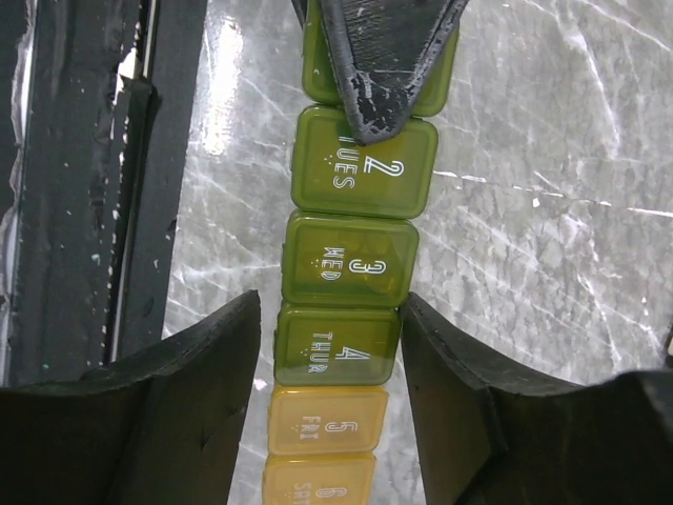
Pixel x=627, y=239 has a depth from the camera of 12.5 inches.
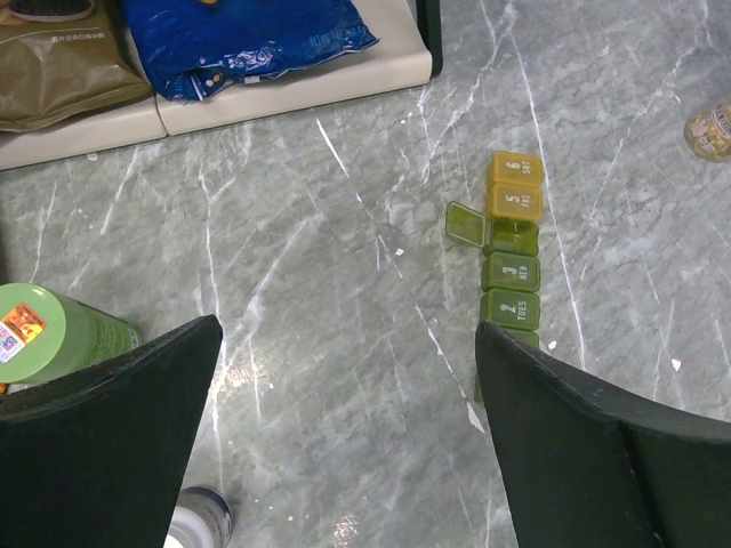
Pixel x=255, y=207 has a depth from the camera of 14.1 inches.
